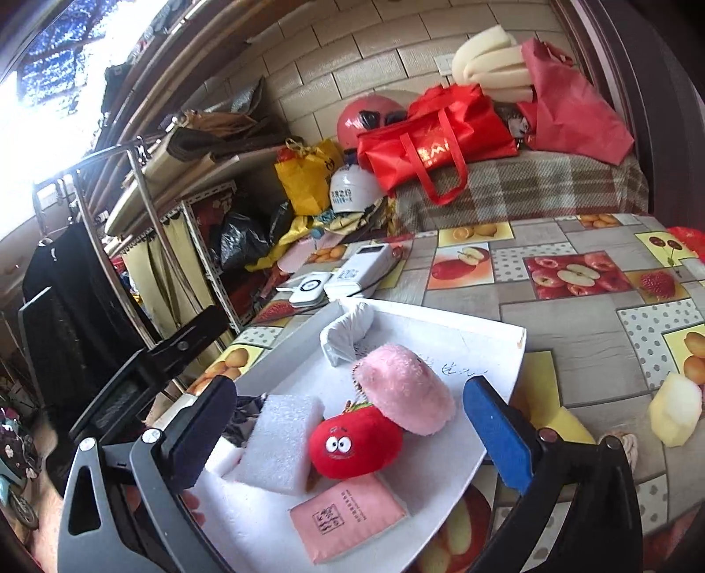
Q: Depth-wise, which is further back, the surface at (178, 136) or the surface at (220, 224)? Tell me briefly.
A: I think the surface at (220, 224).
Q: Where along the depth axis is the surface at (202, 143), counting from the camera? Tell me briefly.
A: Looks like 629 millimeters.
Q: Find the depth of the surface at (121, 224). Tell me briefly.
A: Looks like 939 millimeters.
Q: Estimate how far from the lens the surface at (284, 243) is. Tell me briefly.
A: About 939 millimeters.
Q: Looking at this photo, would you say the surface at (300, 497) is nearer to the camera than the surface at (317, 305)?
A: yes
